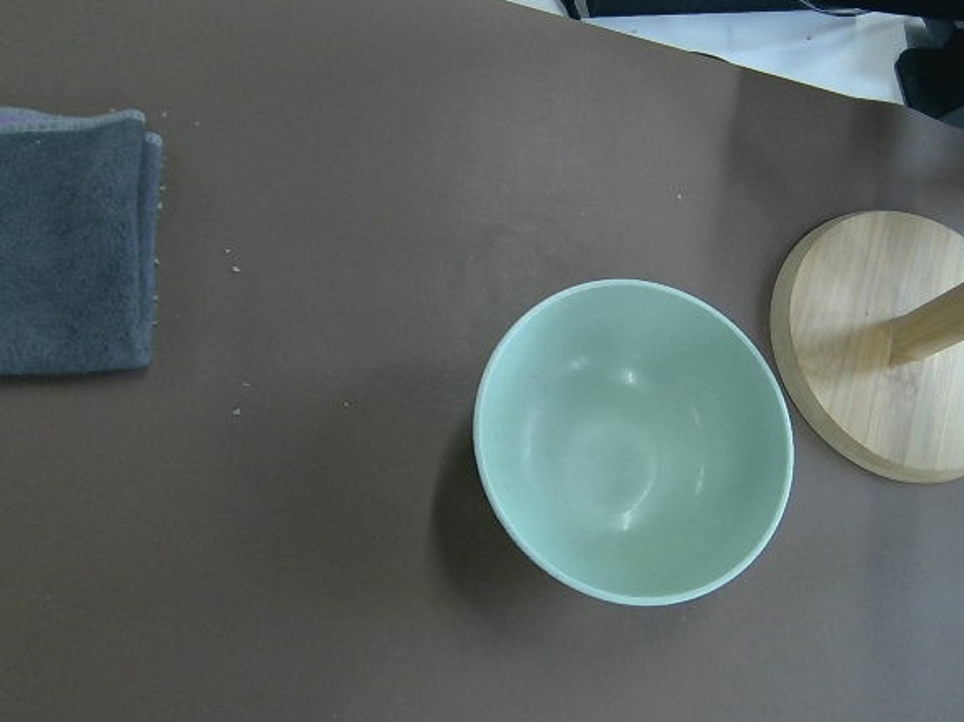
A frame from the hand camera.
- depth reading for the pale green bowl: 35.7 cm
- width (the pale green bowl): 13.4 cm
